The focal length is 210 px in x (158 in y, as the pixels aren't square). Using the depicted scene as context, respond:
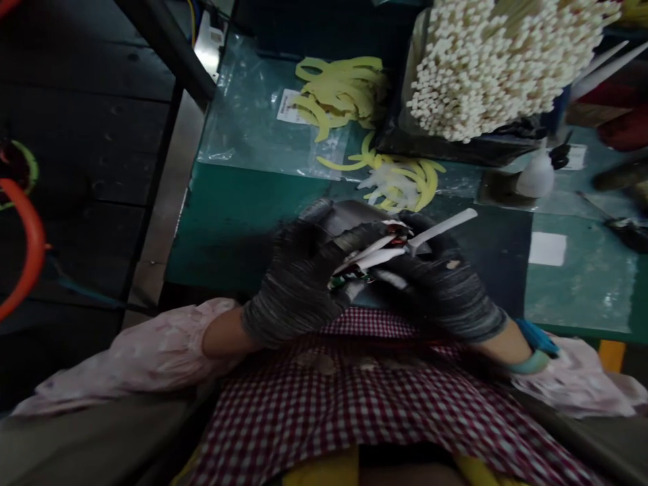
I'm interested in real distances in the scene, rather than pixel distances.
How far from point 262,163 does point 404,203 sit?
214 millimetres

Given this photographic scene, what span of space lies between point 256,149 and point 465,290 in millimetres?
333

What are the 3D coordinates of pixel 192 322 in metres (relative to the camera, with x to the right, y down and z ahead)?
(-0.133, 0.107, 0.205)

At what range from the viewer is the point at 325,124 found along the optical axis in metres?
0.302

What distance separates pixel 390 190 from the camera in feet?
1.013

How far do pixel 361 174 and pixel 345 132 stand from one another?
0.283 feet

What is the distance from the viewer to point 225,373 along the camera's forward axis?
22.3cm

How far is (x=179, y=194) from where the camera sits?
29.2 centimetres

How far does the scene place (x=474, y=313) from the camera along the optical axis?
190mm

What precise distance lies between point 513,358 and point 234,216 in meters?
0.366

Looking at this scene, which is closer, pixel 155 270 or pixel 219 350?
pixel 219 350

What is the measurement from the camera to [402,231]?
20.9 centimetres

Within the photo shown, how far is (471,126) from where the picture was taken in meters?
0.213

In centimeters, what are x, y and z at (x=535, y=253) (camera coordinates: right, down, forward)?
(30.7, 2.1, 32.6)

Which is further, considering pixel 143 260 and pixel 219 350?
pixel 143 260

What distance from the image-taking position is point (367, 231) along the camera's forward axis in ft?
0.529

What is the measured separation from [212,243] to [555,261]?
1.645 feet

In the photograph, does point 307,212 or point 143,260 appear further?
point 143,260

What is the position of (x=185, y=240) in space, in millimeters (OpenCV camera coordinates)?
(-198, -5, 291)

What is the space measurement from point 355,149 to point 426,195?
0.437 feet

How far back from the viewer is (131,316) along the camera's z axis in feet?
0.955
